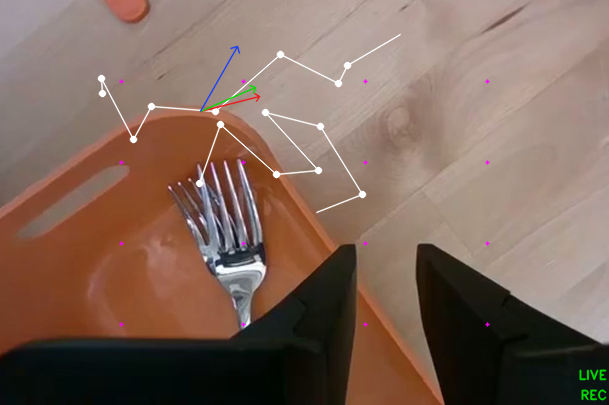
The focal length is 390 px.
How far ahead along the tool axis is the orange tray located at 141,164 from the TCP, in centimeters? Approx. 5.3 cm.
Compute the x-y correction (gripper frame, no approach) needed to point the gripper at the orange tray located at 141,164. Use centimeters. 9.3 cm to the left and 1.2 cm up, then it's aligned.
